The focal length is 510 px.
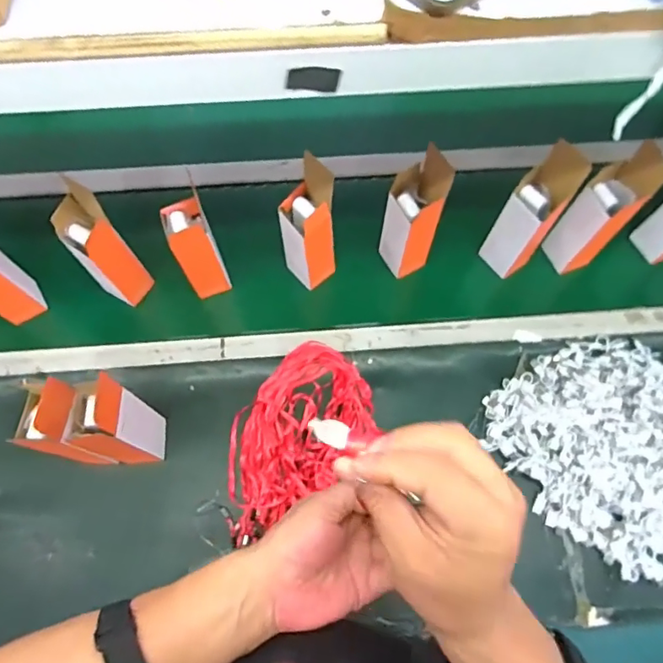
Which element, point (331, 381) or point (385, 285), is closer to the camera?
point (331, 381)

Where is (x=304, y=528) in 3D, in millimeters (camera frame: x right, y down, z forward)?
(-19, 143, 373)

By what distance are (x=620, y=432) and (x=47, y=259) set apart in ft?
3.18

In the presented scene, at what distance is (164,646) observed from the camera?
13.23 inches

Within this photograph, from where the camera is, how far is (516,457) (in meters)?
0.75

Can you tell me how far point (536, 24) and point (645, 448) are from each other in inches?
24.23

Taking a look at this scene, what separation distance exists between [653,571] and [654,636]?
0.90m

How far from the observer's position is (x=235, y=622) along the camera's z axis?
1.160 ft

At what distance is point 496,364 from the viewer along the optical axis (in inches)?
32.03

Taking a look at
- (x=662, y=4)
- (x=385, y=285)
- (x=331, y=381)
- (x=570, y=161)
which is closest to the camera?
(x=662, y=4)

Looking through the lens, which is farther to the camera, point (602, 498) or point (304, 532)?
point (602, 498)

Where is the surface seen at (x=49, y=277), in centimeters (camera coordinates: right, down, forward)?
(-50.0, -9.6, 90.7)

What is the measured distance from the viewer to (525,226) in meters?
0.76

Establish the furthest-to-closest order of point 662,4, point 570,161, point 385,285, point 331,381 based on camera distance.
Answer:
point 385,285
point 331,381
point 570,161
point 662,4

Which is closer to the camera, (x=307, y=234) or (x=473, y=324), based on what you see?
(x=307, y=234)

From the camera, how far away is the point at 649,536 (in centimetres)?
69.6

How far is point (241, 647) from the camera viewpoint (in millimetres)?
357

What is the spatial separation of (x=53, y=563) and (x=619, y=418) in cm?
82.5

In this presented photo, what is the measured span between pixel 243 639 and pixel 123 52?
1.331 feet

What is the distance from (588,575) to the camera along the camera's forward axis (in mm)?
695

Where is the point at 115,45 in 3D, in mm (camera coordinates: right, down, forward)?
(-141, -187, 334)

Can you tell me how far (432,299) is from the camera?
1.04 metres

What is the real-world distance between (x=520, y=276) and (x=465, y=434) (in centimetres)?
77.5
